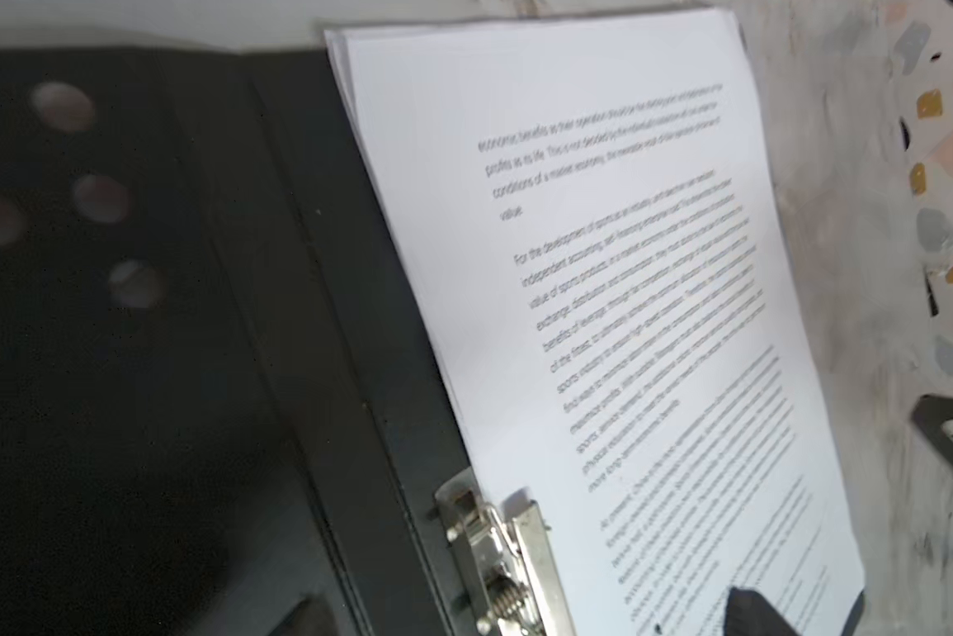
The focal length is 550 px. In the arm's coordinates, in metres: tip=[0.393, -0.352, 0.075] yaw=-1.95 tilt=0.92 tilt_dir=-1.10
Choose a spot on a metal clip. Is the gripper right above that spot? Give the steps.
Metal clip: pixel (516, 608)
Spot straight below the gripper: (389, 575)
Offset right in the picture ≈ 0.040 m
Offset up in the picture ≈ -0.015 m
Picture right, in the arm's axes = (cos(yaw), sin(yaw)) = (cos(-1.95), sin(-1.95)) = (-0.370, -0.929)
Picture up, in the arm's axes = (-sin(yaw), cos(yaw)) = (0.929, -0.370)
Move = offset right × picture right + offset up × picture up = 0.040 × (-0.370, -0.929) + (-0.015) × (0.929, -0.370) = (-0.029, -0.032) m
New position = tip + move = (0.393, -0.352) + (-0.029, -0.032) = (0.364, -0.384) m
Distance to move = √((-0.029)² + (-0.032)²) = 0.043 m
Lined up (within 0.02 m)? 0.043 ≥ 0.02, so no
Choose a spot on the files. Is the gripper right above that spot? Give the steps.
Files: pixel (608, 272)
Spot straight below the gripper: (389, 575)
Offset right in the picture ≈ 0.077 m
Offset up in the picture ≈ 0.080 m
Picture right, in the arm's axes = (cos(yaw), sin(yaw)) = (cos(-1.95), sin(-1.95)) = (-0.370, -0.929)
Picture up, in the arm's axes = (-sin(yaw), cos(yaw)) = (0.929, -0.370)
Move = offset right × picture right + offset up × picture up = 0.077 × (-0.370, -0.929) + 0.080 × (0.929, -0.370) = (0.046, -0.101) m
New position = tip + move = (0.393, -0.352) + (0.046, -0.101) = (0.439, -0.453) m
Distance to move = √(0.046² + (-0.101)²) = 0.111 m
Lined up (within 0.02 m)? 0.111 ≥ 0.02, so no
